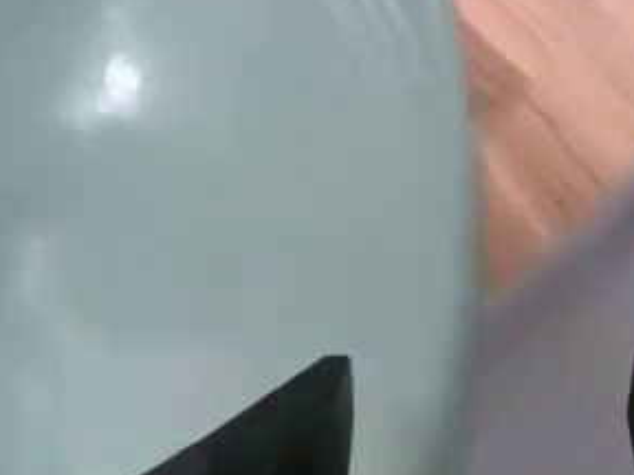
Along the camera's viewing axis, the spot at (494, 29) is 356 mm out.
From the look of it, the spot at (630, 20) is 313 mm from the camera.
Of the spot at (555, 381) and the spot at (124, 192), the lower depth value goes to the spot at (124, 192).
